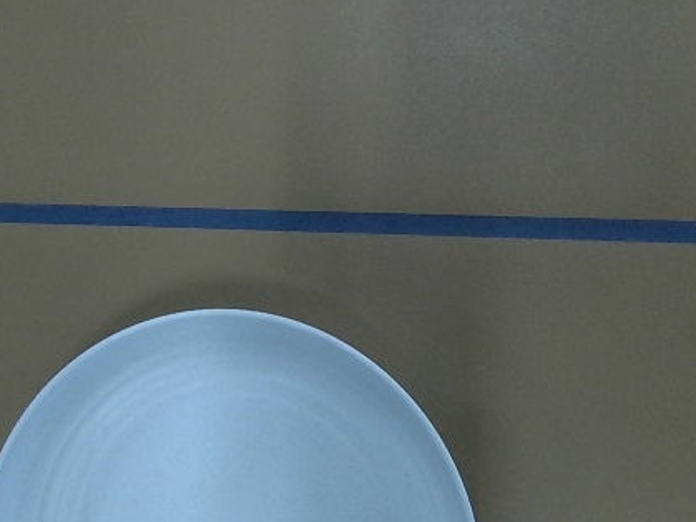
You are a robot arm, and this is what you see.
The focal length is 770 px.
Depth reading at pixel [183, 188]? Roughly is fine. 0.39 m
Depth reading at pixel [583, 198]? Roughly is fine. 0.35 m
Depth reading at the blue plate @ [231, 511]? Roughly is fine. 0.36 m
